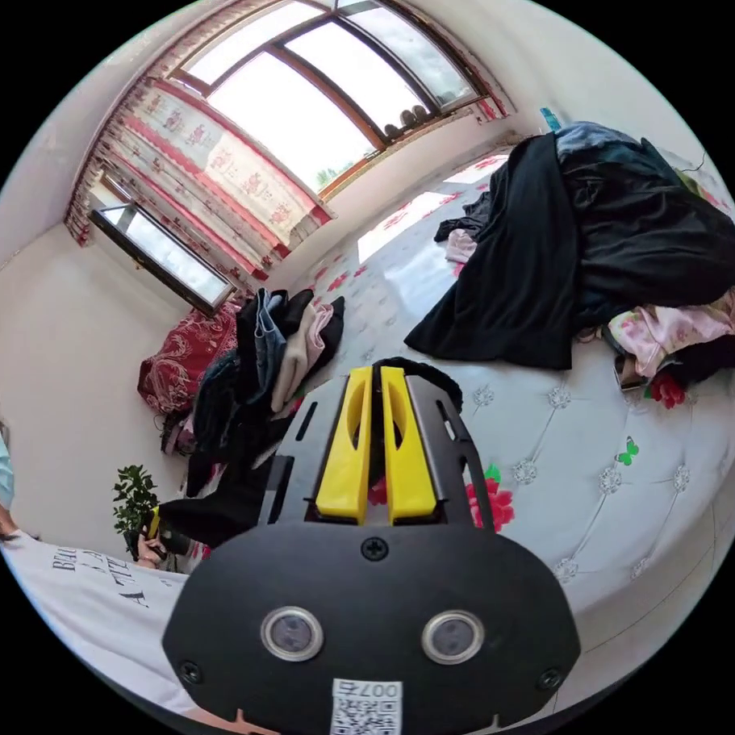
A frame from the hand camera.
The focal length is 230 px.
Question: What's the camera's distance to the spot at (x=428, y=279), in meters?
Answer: 0.633 meters

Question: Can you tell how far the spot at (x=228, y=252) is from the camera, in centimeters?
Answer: 141.0 centimeters

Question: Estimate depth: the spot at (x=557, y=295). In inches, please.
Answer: 11.5 inches

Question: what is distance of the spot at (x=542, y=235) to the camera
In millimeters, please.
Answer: 320 millimeters

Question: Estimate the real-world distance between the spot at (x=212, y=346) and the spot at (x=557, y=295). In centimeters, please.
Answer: 174.9 centimeters

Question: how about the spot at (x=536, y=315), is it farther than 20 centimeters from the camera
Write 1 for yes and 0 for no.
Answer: 1

